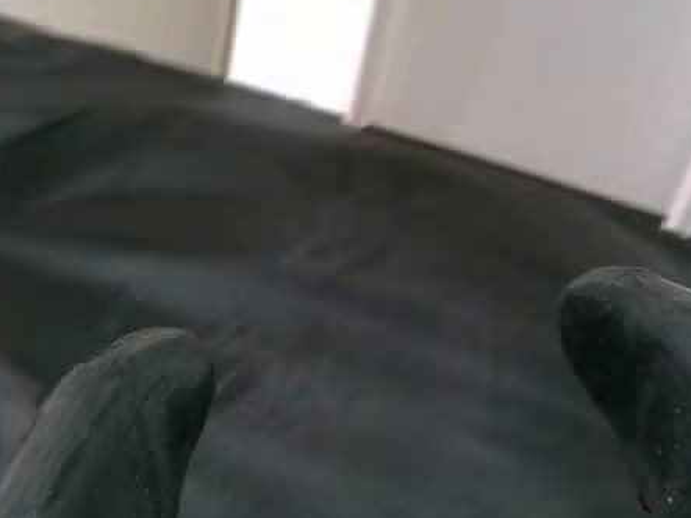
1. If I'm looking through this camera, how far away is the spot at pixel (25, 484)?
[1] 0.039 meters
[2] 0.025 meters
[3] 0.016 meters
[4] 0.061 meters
[4] 0.061 meters
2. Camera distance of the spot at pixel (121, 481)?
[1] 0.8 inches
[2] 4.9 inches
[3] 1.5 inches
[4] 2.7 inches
[4] 2.7 inches
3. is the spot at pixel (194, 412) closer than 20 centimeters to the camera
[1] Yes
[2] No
[1] Yes
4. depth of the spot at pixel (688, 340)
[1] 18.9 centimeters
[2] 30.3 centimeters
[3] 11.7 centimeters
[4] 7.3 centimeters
[4] 7.3 centimeters
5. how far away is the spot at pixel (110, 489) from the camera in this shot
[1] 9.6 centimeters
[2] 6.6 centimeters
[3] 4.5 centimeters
[2] 6.6 centimeters
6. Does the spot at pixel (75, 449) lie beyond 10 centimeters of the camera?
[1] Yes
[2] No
[2] No
